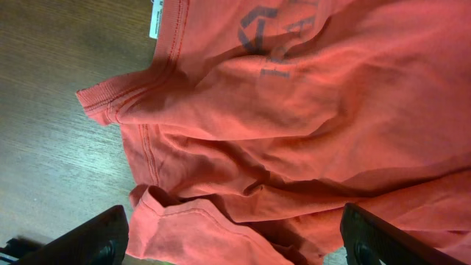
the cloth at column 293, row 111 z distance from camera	194 mm
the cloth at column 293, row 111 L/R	right
